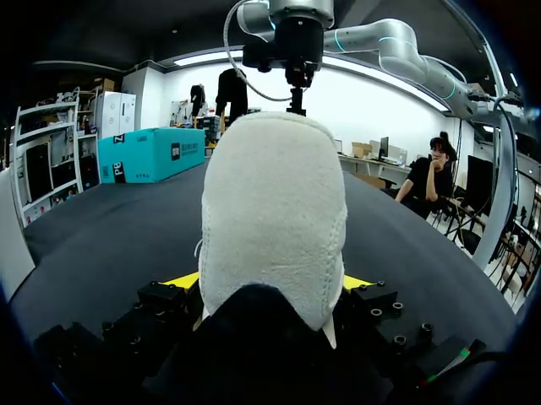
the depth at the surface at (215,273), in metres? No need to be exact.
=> It's roughly 0.07 m from the lens.
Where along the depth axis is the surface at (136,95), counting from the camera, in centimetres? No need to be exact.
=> Approximately 221 cm.
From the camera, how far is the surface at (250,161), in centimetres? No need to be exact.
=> 7 cm from the camera.
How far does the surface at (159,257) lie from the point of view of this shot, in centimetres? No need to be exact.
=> The depth is 16 cm.
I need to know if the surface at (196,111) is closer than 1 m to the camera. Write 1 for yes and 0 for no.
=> 0
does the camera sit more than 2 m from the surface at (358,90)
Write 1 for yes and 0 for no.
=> 1
